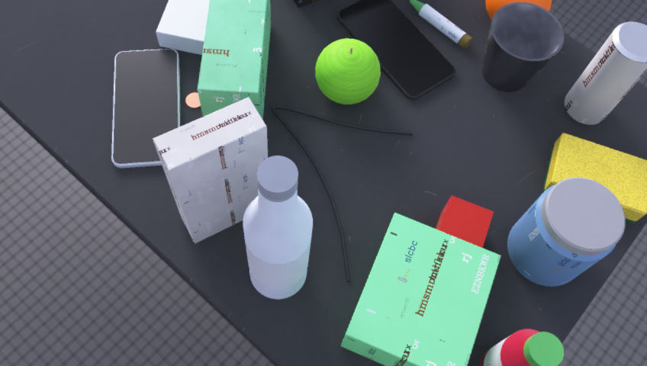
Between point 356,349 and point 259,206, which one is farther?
point 356,349

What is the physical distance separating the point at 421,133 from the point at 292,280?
25.6 centimetres

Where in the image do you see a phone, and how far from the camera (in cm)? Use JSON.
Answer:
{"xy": [397, 46], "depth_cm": 79.4}

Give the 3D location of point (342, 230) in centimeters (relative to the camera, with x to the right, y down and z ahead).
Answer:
(2.1, 5.2, 68.7)

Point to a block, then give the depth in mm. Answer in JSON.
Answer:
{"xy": [465, 221], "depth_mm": 654}

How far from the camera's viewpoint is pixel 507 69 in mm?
735

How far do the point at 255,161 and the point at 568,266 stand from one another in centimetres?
31.7

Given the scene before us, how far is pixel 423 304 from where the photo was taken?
1.981 feet

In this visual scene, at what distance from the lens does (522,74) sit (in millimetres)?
737

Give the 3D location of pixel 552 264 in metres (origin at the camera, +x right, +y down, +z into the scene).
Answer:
(0.224, 0.080, 0.622)

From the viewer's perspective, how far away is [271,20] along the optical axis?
81.0 centimetres

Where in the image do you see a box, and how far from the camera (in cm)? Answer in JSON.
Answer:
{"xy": [422, 298], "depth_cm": 60.6}

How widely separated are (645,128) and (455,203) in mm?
293

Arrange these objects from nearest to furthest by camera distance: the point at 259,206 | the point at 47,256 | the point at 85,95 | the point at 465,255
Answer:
the point at 259,206, the point at 465,255, the point at 85,95, the point at 47,256

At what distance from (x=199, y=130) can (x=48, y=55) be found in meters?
0.343

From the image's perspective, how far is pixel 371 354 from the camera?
24.09 inches

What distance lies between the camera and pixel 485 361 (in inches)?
24.38

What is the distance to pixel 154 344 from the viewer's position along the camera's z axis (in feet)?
4.976

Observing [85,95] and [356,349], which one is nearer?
[356,349]

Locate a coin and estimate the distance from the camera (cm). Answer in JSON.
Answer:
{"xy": [193, 101], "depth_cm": 74.8}

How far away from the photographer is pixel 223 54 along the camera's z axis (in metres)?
0.664
